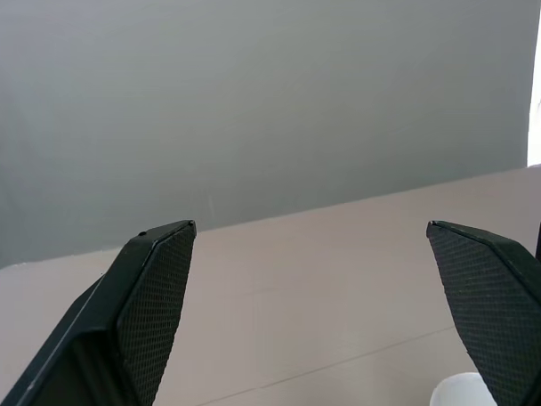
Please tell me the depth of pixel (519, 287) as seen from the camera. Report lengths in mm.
around 65 mm

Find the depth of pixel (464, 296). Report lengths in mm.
around 83 mm

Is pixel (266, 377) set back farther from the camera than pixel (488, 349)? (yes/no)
yes

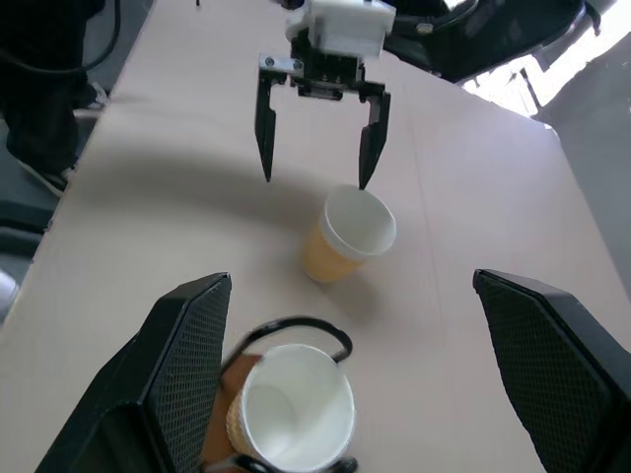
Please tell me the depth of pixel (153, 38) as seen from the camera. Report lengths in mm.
around 486 mm

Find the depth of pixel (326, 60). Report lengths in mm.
around 281 mm

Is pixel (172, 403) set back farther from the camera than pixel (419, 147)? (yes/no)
no

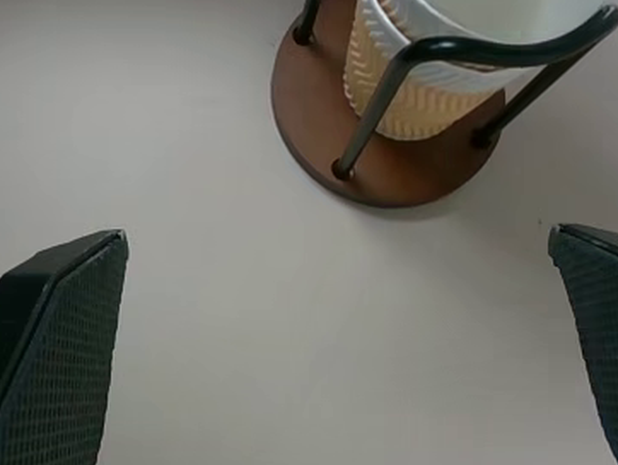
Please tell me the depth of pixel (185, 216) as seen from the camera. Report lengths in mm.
around 287 mm

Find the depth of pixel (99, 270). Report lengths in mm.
around 91 mm

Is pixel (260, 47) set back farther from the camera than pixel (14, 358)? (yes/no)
yes

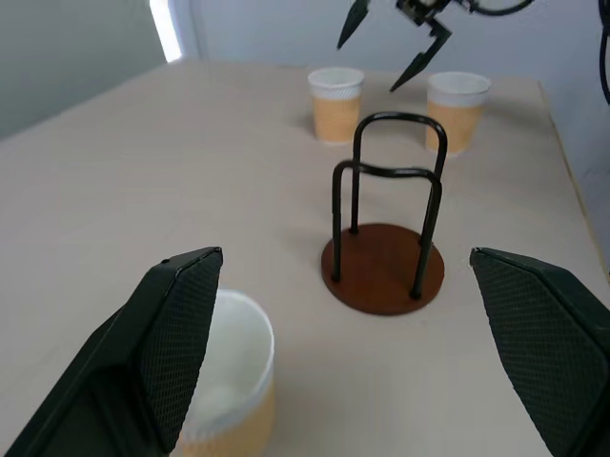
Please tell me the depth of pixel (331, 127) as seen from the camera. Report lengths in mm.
around 484 mm

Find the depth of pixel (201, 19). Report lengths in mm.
around 944 mm

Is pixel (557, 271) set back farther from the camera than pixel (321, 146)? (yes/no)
no

